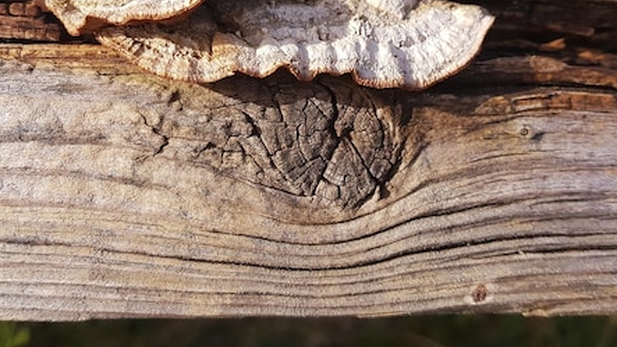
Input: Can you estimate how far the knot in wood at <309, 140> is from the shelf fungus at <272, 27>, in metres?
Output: roughly 0.025 metres
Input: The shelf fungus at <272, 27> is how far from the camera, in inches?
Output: roughly 9.0 inches
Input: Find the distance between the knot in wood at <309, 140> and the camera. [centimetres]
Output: roughly 23.2 centimetres
